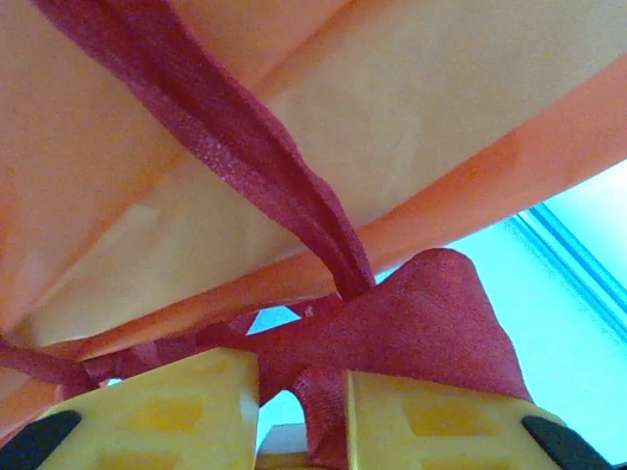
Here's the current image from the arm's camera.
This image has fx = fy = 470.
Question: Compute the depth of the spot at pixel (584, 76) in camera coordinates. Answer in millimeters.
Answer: 71

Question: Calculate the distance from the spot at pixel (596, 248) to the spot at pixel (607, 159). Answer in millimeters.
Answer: 572

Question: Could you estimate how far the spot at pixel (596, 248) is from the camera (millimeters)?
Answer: 616

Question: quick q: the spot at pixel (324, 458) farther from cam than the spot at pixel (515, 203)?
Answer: No.

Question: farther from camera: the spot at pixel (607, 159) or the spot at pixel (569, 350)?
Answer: spot at pixel (569, 350)

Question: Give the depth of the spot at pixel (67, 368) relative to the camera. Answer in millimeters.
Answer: 87

